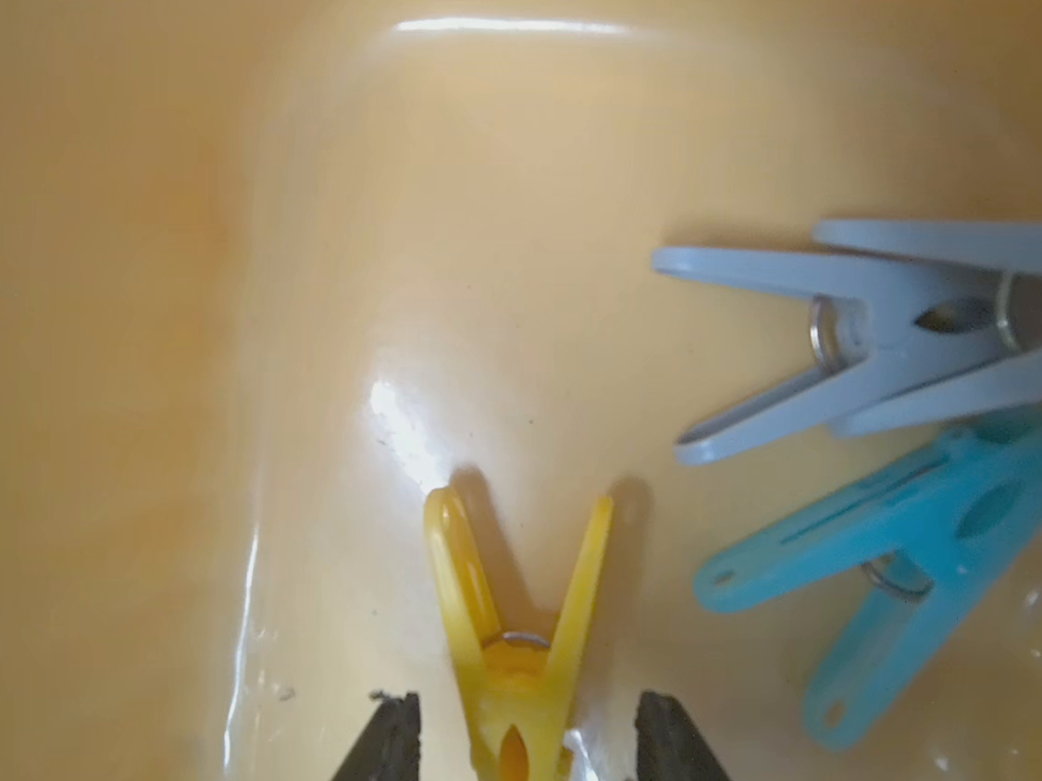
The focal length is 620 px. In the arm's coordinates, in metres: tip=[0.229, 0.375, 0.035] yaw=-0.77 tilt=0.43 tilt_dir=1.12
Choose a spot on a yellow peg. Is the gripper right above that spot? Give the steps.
Yellow peg: at (510, 703)
Spot straight below the gripper: (536, 700)
Offset right in the picture: about -0.004 m
Offset up in the picture: about -0.001 m
Picture right, in the arm's axes = (cos(yaw), sin(yaw)) = (cos(-0.77), sin(-0.77)) = (0.718, -0.696)
Picture up, in the arm's axes = (-sin(yaw), cos(yaw)) = (0.696, 0.718)
Move = offset right * picture right + offset up * picture up = -0.004 * (0.718, -0.696) + (-0.001) * (0.696, 0.718) = (-0.004, 0.002) m
Goal = tip + move = (0.229, 0.375) + (-0.004, 0.002) = (0.225, 0.377) m
Length of the move = sqrt((-0.004)^2 + 0.002^2) = 0.004 m
Lined up (within 0.02 m)? 0.004 < 0.02, so yes
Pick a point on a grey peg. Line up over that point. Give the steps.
Grey peg: at (1011, 319)
Spot straight below the gripper: (536, 700)
Offset right in the picture: about 0.065 m
Offset up in the picture: about 0.057 m
Picture right, in the arm's axes = (cos(yaw), sin(yaw)) = (cos(-0.77), sin(-0.77)) = (0.718, -0.696)
Picture up, in the arm's axes = (-sin(yaw), cos(yaw)) = (0.696, 0.718)
Move = offset right * picture right + offset up * picture up = 0.065 * (0.718, -0.696) + 0.057 * (0.696, 0.718) = (0.086, -0.004) m
Goal = tip + move = (0.229, 0.375) + (0.086, -0.004) = (0.315, 0.371) m
Length of the move = sqrt(0.086^2 + (-0.004)^2) = 0.086 m
Lined up to begin with (within 0.02 m)? 0.086 >= 0.02, so no
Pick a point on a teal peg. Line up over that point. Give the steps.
Teal peg: at (913, 558)
Spot straight below the gripper: (536, 700)
Offset right in the picture: about 0.056 m
Offset up in the picture: about 0.025 m
Picture right, in the arm's axes = (cos(yaw), sin(yaw)) = (cos(-0.77), sin(-0.77)) = (0.718, -0.696)
Picture up, in the arm's axes = (-sin(yaw), cos(yaw)) = (0.696, 0.718)
Move = offset right * picture right + offset up * picture up = 0.056 * (0.718, -0.696) + 0.025 * (0.696, 0.718) = (0.058, -0.021) m
Goal = tip + move = (0.229, 0.375) + (0.058, -0.021) = (0.287, 0.354) m
Length of the move = sqrt(0.058^2 + (-0.021)^2) = 0.062 m
Lined up to begin with (within 0.02 m)? 0.062 >= 0.02, so no
